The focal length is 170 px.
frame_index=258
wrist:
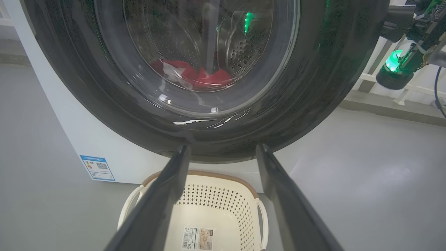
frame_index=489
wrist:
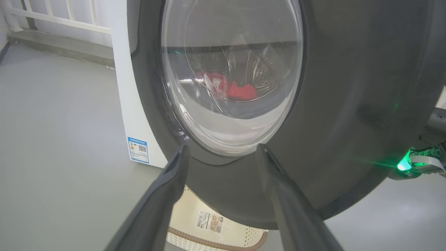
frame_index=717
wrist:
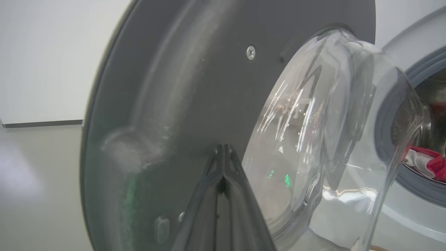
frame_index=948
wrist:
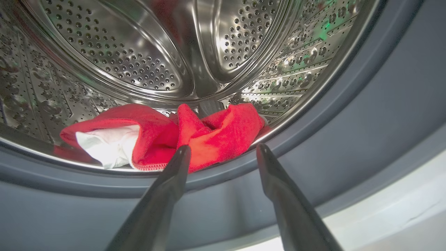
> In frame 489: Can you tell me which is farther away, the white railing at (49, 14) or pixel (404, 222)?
white railing at (49, 14)
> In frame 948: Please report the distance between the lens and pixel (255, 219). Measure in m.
0.122
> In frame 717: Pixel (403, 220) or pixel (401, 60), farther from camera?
pixel (403, 220)
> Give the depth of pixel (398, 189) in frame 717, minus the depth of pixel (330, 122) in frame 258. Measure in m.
-0.628
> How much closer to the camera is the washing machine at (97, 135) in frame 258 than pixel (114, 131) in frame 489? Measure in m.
0.352
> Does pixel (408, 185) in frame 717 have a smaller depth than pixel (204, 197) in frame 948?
No.
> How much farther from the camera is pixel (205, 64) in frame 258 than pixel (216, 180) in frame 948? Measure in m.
0.224
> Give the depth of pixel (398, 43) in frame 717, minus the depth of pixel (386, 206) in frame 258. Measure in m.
-0.308
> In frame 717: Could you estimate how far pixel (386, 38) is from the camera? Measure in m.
0.288
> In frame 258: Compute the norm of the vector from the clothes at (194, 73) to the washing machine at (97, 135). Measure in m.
0.270
